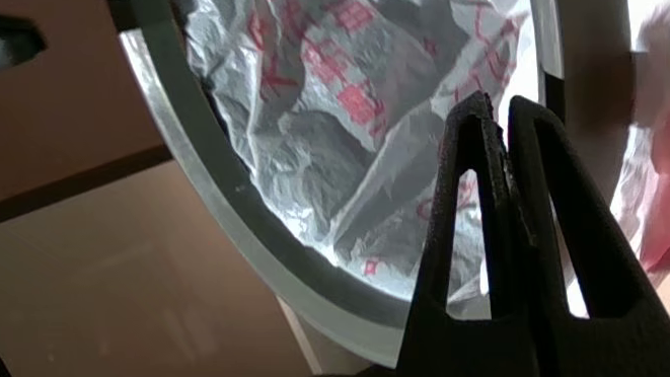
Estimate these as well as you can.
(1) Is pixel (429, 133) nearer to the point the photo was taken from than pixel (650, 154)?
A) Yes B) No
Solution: B
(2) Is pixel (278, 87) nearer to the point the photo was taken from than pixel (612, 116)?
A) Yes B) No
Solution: B
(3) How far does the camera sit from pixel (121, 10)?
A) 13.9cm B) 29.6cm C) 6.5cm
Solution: B
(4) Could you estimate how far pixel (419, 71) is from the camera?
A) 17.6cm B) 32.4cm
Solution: B
